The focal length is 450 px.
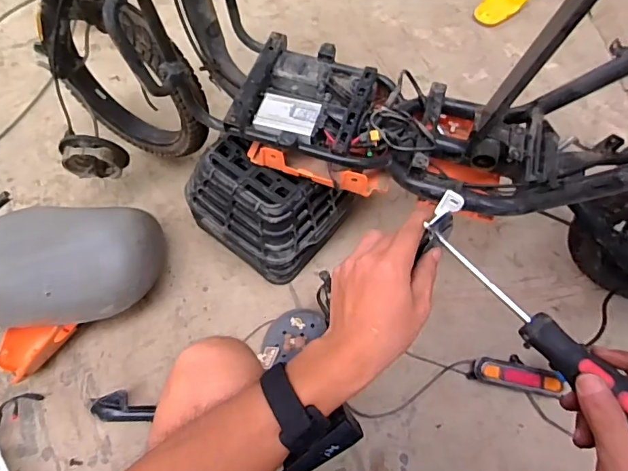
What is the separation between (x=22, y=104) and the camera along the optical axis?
112.7 cm

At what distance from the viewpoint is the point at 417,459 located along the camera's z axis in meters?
0.788

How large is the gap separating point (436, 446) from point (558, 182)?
487 mm

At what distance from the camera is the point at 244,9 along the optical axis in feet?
4.194

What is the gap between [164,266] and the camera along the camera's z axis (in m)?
0.927

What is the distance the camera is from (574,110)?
46.49 inches

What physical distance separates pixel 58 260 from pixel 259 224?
1.141 ft

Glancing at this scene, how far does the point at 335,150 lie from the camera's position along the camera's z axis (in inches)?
27.89

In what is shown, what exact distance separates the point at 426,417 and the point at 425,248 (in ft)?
1.762

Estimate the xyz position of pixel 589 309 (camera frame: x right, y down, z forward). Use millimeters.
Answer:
(547, 146, 930)

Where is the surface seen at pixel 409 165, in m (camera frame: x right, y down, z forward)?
(0.147, -0.108, 0.707)

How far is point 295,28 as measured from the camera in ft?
4.096

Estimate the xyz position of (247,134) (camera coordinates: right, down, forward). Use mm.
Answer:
(-109, -164, 721)

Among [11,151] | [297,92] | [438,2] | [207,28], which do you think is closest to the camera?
[207,28]

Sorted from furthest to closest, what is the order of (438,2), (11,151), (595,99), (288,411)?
(438,2)
(595,99)
(11,151)
(288,411)

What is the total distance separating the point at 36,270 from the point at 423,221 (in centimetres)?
66.9

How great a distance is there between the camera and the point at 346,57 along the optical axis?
1.224 meters

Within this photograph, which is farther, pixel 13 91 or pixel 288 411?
pixel 13 91

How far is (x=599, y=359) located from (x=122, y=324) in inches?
31.50

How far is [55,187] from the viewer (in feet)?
3.299

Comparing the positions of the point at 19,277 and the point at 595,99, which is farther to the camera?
the point at 595,99

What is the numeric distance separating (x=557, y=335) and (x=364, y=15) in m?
1.171

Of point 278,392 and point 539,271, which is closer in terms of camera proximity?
point 278,392
